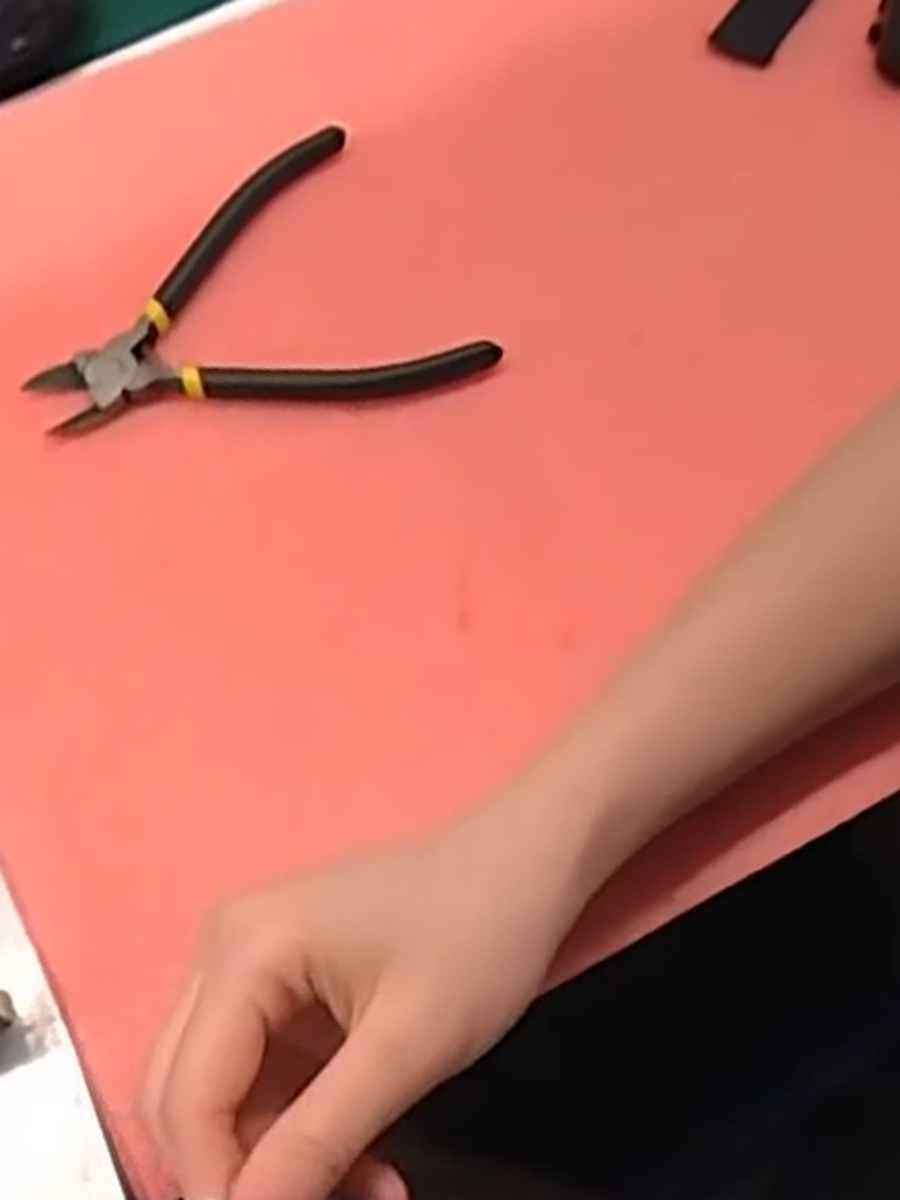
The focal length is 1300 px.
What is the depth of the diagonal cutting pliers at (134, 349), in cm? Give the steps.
Edges: (25, 383), (336, 157)
Actual span across the line of sight ≈ 13.2 cm
Apparent span = √((336 - 25)² + (383 - 157)²) = 384 px
Depth = focal length × actual span / apparent span = 1300 × 13.2 / 384 = 44.7 cm
